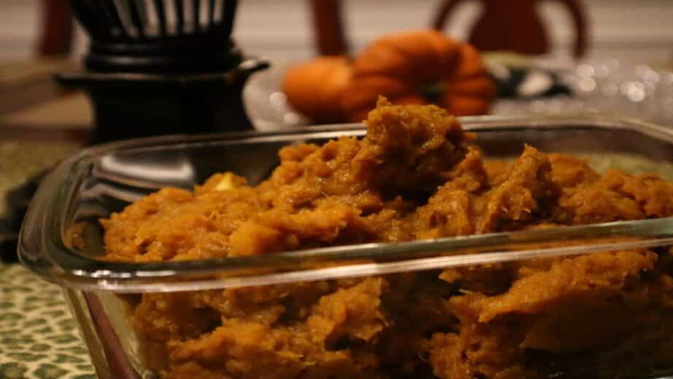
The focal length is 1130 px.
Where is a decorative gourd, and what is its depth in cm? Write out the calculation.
Pixel: (418, 75)
Edge pixels: (351, 75), (487, 74)
Size in pixels = √((487 - 351)² + (75 - 74)²) = 136 px
Physical size ≈ 8.5 cm
Depth = focal length × physical size / size in pixels = 1130 × 8.5 / 136 = 70.6 cm
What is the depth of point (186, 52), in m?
0.53
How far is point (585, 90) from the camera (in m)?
0.76
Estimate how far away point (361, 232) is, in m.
0.42
